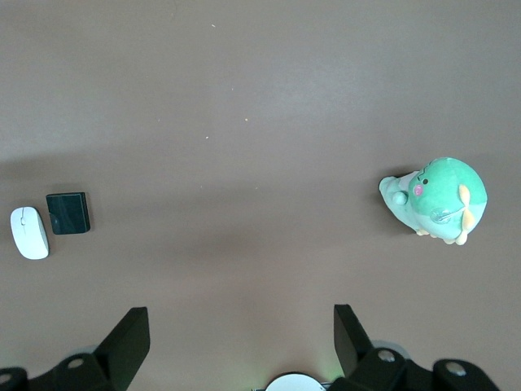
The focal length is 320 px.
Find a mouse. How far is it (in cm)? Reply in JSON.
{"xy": [28, 228], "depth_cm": 62.8}
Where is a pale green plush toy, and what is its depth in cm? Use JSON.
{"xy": [440, 199], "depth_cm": 45.0}
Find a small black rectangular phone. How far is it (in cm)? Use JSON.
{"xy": [67, 207], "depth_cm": 62.5}
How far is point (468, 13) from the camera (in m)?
0.556
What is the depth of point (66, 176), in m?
0.632
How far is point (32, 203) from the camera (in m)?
0.644
